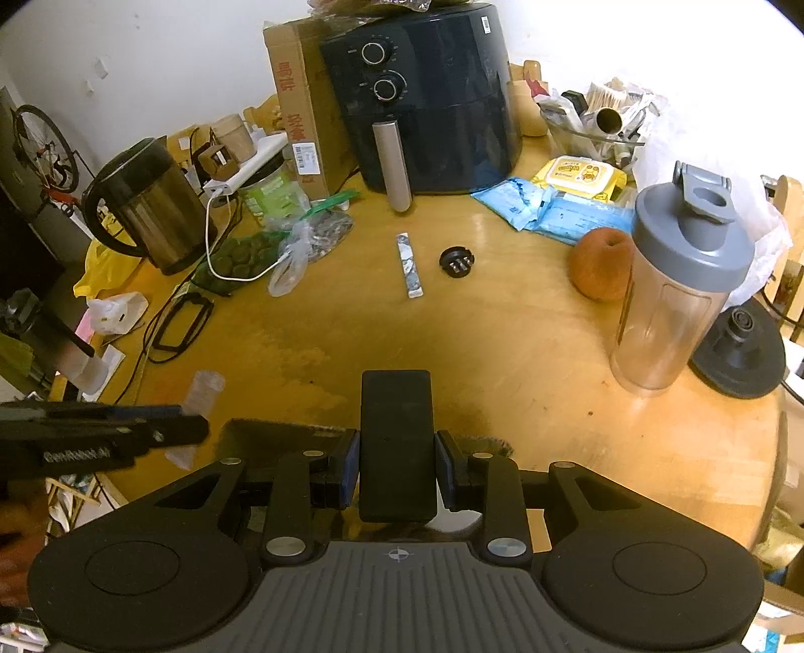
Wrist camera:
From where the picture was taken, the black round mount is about 16.3 in away.
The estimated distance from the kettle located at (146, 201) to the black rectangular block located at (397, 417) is 26.3 in.
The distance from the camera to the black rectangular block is 5.4 in.
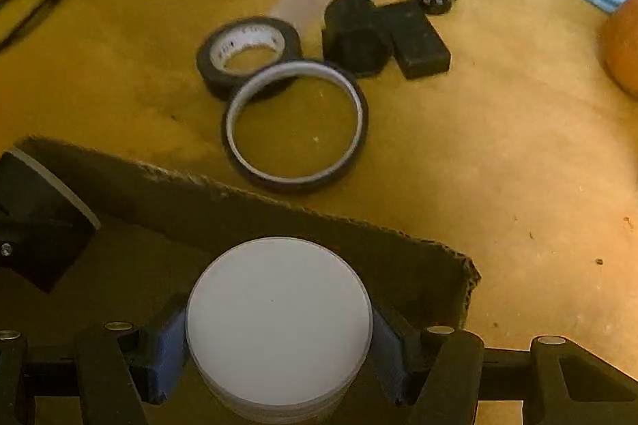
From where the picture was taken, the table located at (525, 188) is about 10.4 in away.
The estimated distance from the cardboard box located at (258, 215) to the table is 6.1 in.
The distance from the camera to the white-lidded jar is 4.7 in.
